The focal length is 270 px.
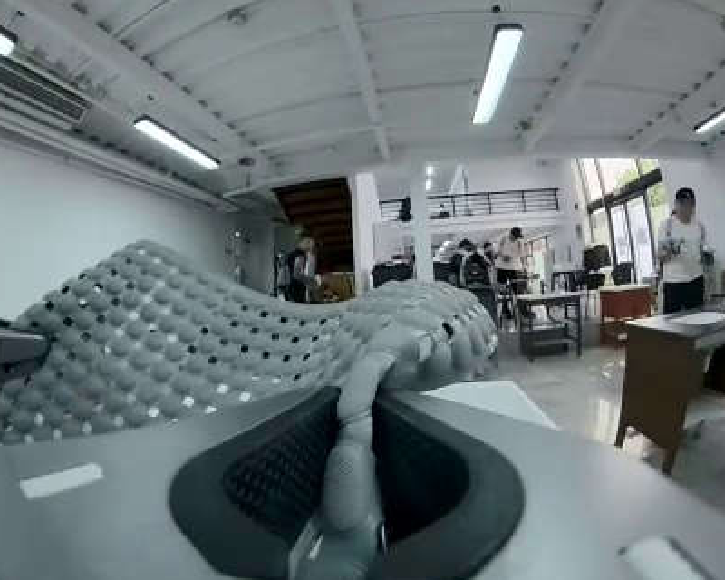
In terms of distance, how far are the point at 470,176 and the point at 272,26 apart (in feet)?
15.512

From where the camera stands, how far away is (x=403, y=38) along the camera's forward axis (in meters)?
1.593

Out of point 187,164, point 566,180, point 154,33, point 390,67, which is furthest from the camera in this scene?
point 566,180

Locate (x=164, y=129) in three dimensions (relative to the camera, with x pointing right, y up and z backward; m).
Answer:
(-1.861, 1.451, -1.944)

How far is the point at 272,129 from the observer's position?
278.5 centimetres

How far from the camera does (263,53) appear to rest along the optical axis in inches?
63.97

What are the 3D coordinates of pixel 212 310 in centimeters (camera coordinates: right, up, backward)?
(-19.7, -3.1, -33.8)

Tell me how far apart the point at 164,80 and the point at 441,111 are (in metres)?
2.812

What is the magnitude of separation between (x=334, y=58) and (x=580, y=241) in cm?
547.4

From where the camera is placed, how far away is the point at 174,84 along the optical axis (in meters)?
1.748

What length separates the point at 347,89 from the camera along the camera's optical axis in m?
2.209

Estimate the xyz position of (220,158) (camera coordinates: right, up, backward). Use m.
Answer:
(-1.774, 1.600, -2.925)

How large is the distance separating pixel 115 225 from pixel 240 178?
6.443 ft

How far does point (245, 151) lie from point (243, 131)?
24.7 centimetres

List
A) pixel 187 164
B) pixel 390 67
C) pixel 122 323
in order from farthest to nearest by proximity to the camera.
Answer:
pixel 187 164, pixel 390 67, pixel 122 323

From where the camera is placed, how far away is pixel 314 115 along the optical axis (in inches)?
102.53

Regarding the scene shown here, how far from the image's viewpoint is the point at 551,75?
1.867 meters

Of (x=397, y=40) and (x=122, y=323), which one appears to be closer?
(x=122, y=323)

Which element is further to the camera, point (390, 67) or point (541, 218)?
point (541, 218)

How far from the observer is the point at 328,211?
4.663m

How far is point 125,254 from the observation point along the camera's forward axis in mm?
317

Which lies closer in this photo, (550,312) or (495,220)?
(550,312)

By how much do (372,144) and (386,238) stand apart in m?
2.105
